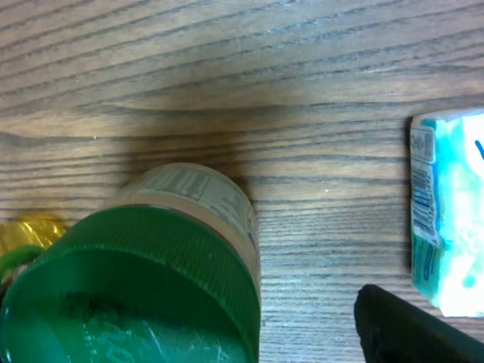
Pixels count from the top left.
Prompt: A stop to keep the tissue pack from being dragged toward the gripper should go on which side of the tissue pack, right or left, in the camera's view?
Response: Left

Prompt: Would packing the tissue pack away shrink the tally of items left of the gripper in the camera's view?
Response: No

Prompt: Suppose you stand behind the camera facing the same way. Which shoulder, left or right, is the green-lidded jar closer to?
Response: Left

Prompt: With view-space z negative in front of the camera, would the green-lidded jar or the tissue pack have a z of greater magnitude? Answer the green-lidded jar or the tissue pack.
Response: The tissue pack

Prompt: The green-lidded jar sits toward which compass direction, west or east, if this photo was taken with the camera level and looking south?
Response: East

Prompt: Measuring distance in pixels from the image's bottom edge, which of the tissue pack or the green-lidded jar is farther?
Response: The tissue pack

